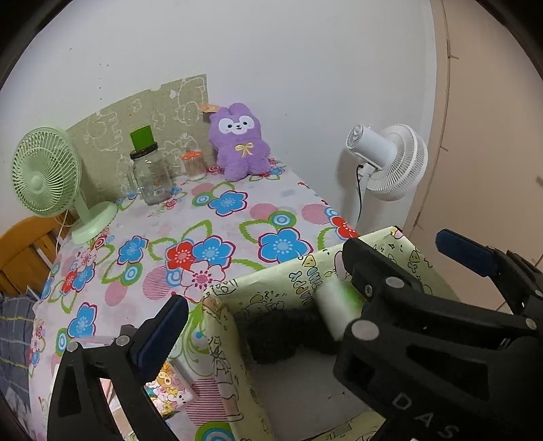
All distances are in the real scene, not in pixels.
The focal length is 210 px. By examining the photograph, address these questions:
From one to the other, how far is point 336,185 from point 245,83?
1.760ft

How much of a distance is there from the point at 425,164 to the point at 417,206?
66.5 cm

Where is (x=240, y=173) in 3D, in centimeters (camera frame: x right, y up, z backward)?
(-7.8, 15.2, -47.7)

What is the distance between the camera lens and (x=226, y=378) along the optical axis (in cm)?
10.2

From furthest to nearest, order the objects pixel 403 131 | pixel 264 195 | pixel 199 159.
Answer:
pixel 403 131, pixel 199 159, pixel 264 195

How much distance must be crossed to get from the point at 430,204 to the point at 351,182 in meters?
0.55

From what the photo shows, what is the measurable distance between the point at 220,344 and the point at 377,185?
0.67m

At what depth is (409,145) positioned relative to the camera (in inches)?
19.64

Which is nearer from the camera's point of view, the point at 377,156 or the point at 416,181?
the point at 416,181

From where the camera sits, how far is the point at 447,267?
0.91 meters

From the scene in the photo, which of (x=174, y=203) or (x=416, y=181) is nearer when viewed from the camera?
(x=174, y=203)

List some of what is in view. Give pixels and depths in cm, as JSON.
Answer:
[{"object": "box wall", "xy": [224, 342], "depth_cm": 13.0}]

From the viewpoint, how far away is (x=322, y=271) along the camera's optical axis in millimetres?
180

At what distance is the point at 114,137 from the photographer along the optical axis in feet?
1.33

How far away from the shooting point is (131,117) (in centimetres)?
39.7

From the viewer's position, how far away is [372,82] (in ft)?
1.84

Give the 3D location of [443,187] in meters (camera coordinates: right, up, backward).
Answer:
(0.887, 0.259, -0.799)

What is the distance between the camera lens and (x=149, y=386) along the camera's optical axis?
14.1cm
